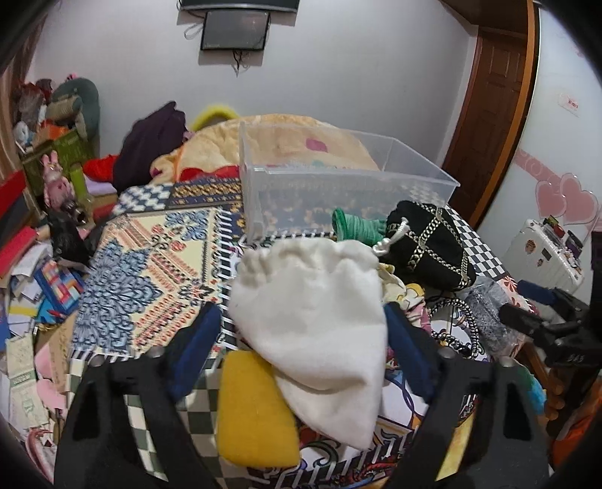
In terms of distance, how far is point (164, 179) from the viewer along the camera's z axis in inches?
20.27

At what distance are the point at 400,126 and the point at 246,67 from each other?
1361mm

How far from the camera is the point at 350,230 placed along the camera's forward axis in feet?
0.663

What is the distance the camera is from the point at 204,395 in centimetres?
11.4

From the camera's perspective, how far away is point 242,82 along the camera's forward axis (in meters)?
1.204

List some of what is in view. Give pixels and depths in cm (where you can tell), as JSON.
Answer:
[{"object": "wooden door", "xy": [493, 105]}, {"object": "wall-mounted screen", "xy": [235, 29]}, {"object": "clear plastic bin", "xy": [338, 189]}, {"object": "yellow sponge", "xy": [256, 406], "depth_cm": 9.0}, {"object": "tan blanket", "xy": [293, 138], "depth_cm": 31.4}, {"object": "patchwork bedspread", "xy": [150, 282], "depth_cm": 16.8}]

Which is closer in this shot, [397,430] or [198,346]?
[198,346]

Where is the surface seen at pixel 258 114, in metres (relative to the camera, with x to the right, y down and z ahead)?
(-0.296, -0.881, 1.387)

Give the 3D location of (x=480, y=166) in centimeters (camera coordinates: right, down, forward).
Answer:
(163.4, -70.4, 155.6)

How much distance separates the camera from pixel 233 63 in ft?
3.594

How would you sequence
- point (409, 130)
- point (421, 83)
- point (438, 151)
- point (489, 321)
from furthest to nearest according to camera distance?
point (438, 151)
point (409, 130)
point (421, 83)
point (489, 321)

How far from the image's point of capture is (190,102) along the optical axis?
1.182 m

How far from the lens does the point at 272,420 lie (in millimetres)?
85

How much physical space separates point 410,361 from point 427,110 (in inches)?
90.67

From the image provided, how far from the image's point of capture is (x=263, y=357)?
108 mm

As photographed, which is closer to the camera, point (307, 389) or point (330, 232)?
point (307, 389)

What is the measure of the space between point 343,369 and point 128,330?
0.513 feet

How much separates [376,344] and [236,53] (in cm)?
162.3
